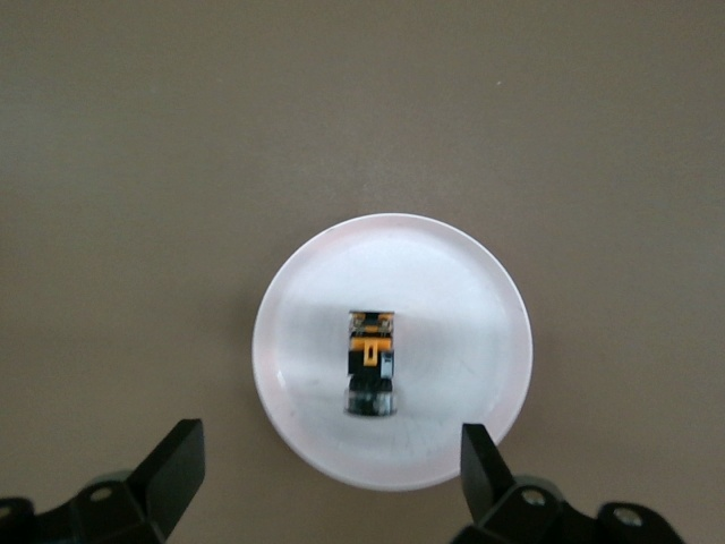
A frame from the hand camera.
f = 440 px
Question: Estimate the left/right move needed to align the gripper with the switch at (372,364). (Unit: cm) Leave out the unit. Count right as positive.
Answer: 1.6

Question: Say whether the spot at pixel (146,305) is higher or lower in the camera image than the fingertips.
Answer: higher

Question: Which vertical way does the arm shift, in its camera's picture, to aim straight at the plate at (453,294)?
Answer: up

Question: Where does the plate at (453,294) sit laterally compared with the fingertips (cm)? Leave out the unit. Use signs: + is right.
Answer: 7.1

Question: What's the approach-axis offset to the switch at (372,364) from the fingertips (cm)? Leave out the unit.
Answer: 11.3

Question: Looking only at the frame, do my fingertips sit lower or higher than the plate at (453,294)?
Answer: lower

